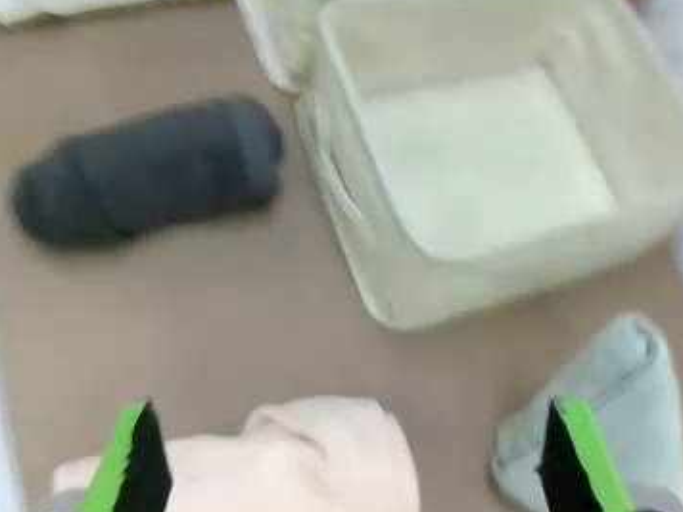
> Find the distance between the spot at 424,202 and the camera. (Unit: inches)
Roughly 23.4in.
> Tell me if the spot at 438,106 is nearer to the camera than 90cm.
yes
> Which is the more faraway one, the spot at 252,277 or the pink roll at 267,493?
The more distant is the spot at 252,277.
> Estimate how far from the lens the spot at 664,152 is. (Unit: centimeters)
Somewhere near 55.0cm.
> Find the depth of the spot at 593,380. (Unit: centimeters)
The depth is 38.4cm.
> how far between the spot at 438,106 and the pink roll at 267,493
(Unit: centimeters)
Somewhere around 39.0cm.
